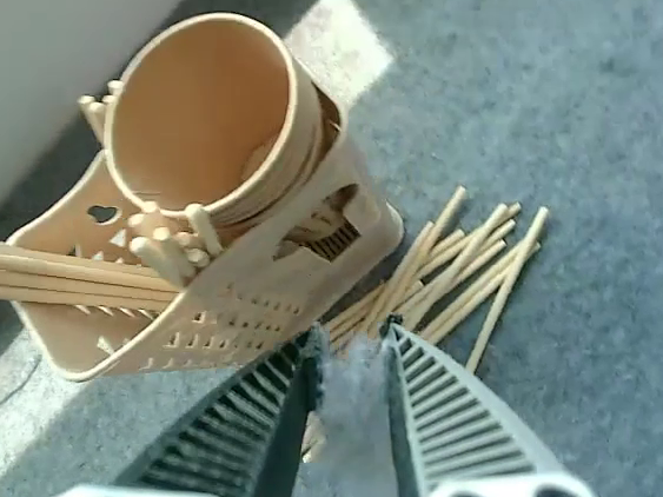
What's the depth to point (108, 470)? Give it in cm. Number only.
37.3
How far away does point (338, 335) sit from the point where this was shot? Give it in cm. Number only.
34.2
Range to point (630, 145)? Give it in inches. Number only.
12.7
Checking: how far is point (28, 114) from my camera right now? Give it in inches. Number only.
16.5
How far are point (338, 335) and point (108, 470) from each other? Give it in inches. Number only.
7.5
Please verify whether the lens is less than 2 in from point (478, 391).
nope
